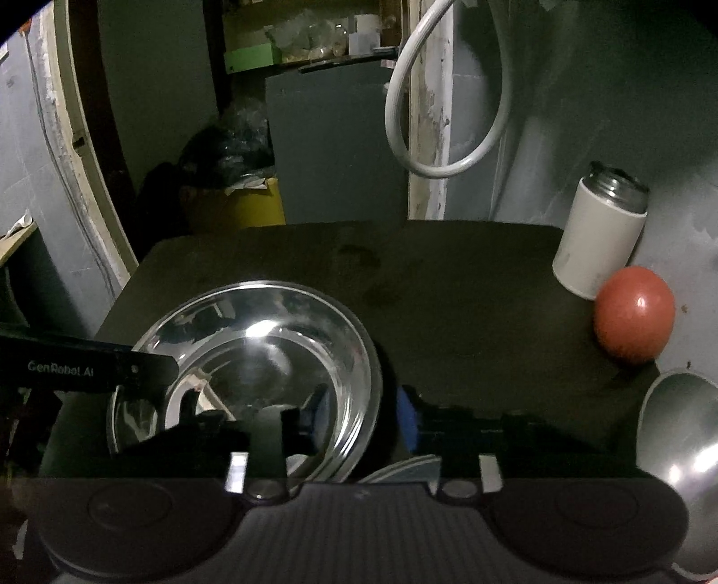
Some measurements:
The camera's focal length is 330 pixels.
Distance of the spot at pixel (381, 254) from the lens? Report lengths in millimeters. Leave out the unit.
293
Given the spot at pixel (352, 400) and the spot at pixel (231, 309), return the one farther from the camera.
spot at pixel (231, 309)
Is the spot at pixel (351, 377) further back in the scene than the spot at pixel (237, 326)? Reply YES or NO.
NO
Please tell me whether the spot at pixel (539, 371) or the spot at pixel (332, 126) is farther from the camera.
spot at pixel (332, 126)
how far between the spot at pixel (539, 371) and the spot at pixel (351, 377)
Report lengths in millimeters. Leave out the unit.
126
